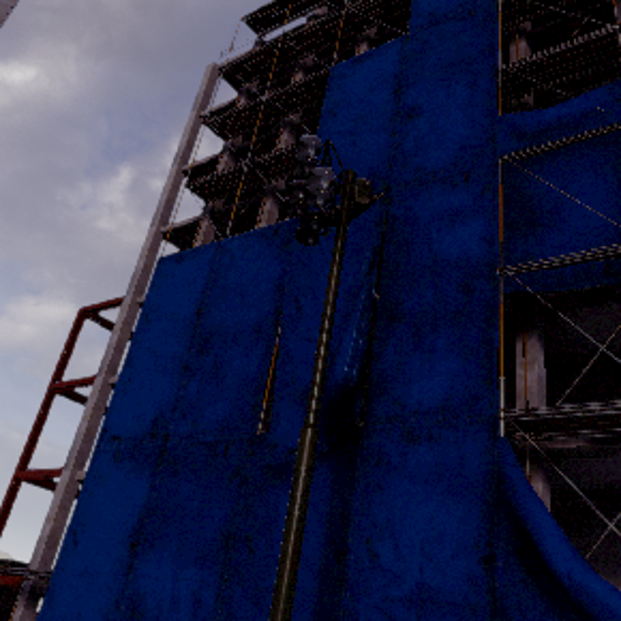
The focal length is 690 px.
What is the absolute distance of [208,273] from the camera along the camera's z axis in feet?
90.4

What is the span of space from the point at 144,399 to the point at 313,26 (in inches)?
742

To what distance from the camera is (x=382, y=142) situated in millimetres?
24413

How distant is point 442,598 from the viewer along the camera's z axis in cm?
1652

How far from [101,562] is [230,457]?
5588 millimetres

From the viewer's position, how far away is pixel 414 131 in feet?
77.2

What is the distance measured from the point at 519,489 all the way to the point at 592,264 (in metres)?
6.12

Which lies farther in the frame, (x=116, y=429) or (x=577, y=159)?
(x=116, y=429)

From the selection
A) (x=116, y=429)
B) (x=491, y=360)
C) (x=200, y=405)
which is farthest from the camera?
(x=116, y=429)

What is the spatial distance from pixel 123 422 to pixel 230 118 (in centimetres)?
1523

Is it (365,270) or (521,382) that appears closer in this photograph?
(521,382)

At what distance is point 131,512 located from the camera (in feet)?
79.5

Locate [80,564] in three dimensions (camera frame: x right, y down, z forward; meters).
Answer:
(-7.35, 7.83, 24.71)

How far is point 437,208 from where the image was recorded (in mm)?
21310

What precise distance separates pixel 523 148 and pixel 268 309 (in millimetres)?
10168

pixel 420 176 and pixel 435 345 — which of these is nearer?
pixel 435 345

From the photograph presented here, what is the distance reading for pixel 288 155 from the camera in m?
28.7

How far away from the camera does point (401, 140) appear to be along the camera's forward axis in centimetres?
2378

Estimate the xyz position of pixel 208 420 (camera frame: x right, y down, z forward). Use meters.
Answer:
(-3.24, 3.32, 23.80)

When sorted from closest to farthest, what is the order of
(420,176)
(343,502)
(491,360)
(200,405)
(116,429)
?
(491,360) → (343,502) → (420,176) → (200,405) → (116,429)

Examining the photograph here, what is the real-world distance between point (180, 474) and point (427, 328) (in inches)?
374

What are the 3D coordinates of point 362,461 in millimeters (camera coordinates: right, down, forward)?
(1471, 3771, 19294)

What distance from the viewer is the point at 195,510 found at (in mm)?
22426
